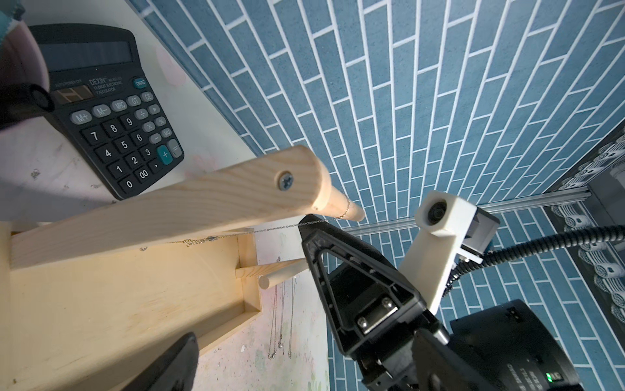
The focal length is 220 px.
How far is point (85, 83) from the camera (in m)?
0.210
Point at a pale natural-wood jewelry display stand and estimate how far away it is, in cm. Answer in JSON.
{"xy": [98, 302], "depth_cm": 21.0}
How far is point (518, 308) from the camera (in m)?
0.153
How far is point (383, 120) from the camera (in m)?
0.495
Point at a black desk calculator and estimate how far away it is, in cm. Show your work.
Location: (109, 116)
Edges: (52, 124), (148, 82)
Apparent span = sqrt((148 - 52)^2 + (124 - 82)^2) = 105 px
Actual span: about 11.5 cm
Distance from the camera = focal length * actual span / apparent span = 220 * 11.5 / 105 = 24.1 cm
